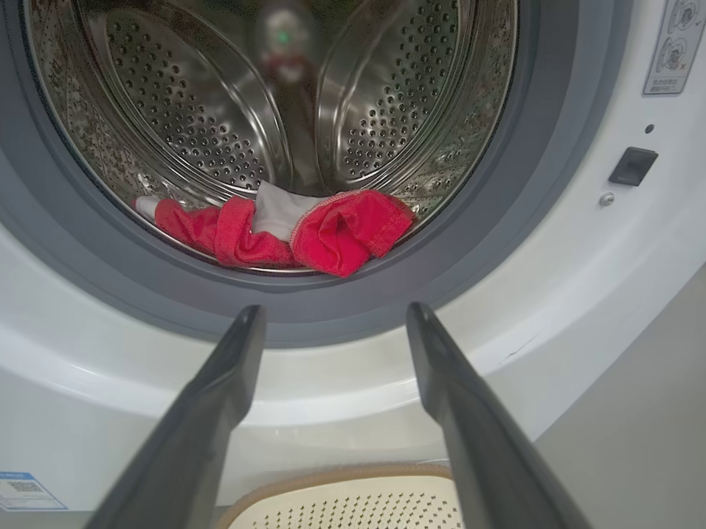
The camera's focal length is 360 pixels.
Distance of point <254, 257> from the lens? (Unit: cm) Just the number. 30.0
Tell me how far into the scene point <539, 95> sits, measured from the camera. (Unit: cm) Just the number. 20.2
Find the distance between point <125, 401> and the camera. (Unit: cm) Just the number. 27.7
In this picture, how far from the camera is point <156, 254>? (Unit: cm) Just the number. 26.7
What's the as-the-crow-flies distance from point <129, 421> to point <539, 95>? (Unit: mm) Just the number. 382
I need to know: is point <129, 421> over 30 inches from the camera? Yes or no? no
